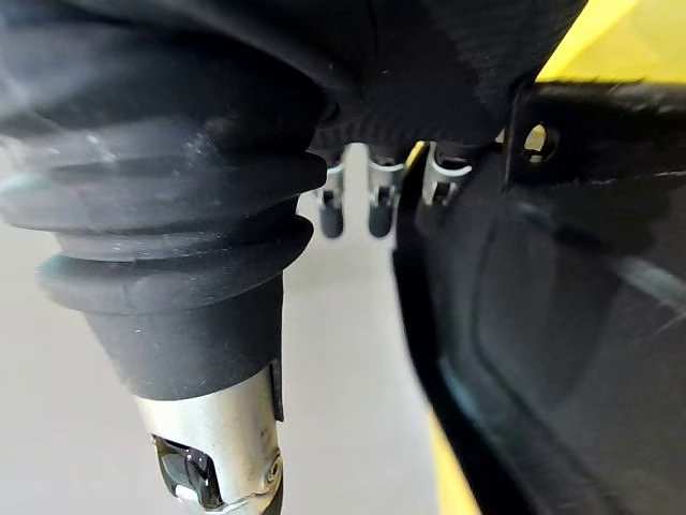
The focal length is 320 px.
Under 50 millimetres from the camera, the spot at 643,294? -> No
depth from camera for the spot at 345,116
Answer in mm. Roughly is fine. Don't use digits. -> Sixty-nine millimetres
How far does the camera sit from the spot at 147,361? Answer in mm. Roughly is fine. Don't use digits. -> Seventy millimetres
